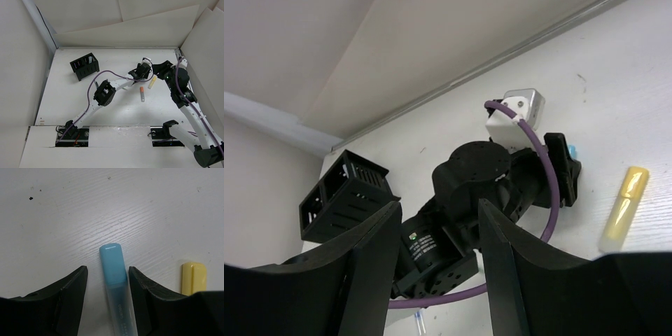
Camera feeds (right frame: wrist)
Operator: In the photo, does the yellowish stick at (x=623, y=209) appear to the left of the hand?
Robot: no
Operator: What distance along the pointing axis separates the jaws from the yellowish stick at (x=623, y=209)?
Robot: 4.1 in.
